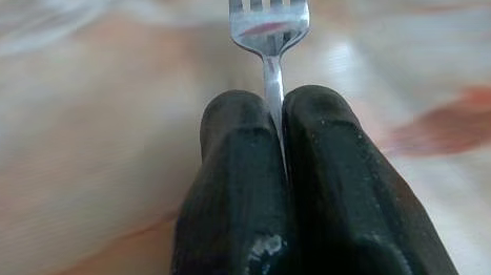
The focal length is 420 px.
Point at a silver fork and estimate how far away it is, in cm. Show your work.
Location: (266, 32)
Opposite edges: (229, 22), (308, 18)
Size in the image = sqrt((308 - 229)**2 + (22 - 18)**2) = 79 px
Real size ~ 2.4 cm
Distance = focal length * real size / size in the image = 420 * 2.4 / 79 = 12.8 cm
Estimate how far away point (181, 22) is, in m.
0.134
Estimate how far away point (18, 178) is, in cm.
10.5
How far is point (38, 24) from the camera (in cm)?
14.1
